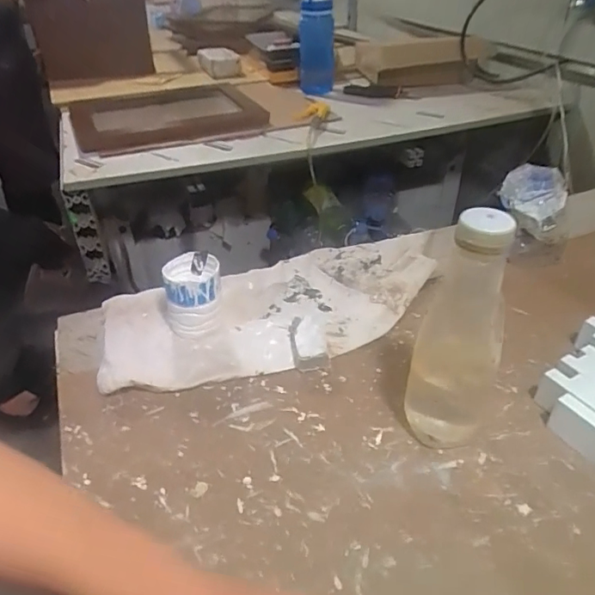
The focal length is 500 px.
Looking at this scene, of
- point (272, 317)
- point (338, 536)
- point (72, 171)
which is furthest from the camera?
point (72, 171)

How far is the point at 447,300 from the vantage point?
0.407m

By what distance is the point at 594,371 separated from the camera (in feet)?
1.635

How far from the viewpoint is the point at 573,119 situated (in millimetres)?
1259

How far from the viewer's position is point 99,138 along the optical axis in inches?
57.02

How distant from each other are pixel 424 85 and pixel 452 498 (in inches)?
55.03

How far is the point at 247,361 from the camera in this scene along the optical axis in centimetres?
56.7

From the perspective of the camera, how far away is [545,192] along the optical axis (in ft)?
2.206

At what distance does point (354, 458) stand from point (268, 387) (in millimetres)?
125

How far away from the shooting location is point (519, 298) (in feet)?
2.140

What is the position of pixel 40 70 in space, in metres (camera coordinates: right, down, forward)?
(-1.072, -0.946, 2.076)

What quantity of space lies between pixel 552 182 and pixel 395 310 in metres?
0.278

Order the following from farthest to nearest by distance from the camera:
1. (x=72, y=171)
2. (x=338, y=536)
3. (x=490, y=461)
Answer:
(x=72, y=171), (x=490, y=461), (x=338, y=536)

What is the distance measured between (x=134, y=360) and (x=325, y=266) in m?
0.308

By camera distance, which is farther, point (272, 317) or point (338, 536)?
point (272, 317)

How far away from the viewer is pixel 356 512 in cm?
42.2

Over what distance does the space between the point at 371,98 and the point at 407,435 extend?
1.400 m

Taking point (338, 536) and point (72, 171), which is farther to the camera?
point (72, 171)

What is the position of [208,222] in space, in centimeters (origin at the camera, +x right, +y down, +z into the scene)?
(-30.3, -25.6, 169.0)

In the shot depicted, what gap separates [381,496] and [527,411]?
0.187 meters

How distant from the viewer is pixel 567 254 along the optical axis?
71.5 cm

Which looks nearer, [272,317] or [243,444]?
[243,444]

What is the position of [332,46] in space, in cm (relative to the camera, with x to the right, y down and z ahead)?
(14.4, -103.7, 205.7)
